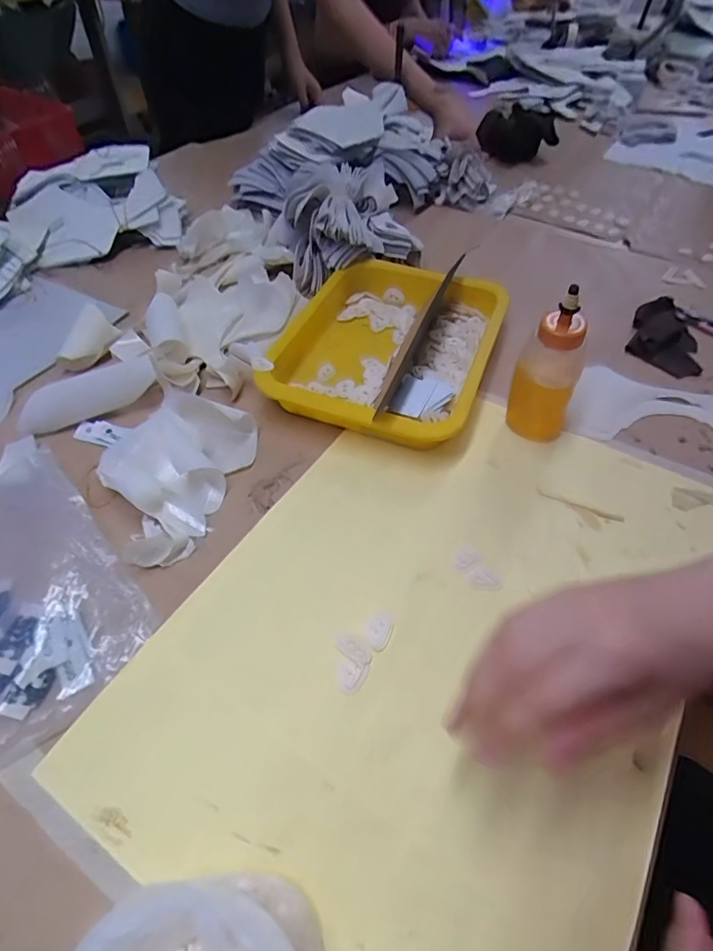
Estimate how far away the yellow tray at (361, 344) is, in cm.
52.5
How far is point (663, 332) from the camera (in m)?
0.556
